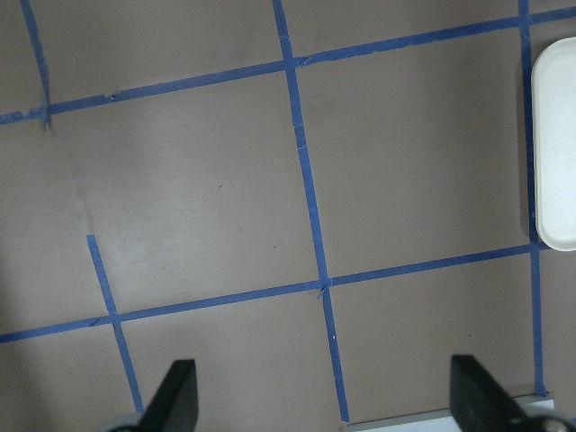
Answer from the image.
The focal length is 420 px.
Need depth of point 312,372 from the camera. Estimated at 502mm.
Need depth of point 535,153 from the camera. Estimated at 443mm.
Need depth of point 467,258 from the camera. Estimated at 471mm.
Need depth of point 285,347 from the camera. Estimated at 494mm.
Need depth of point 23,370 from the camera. Estimated at 499mm.
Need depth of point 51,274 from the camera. Estimated at 471mm.
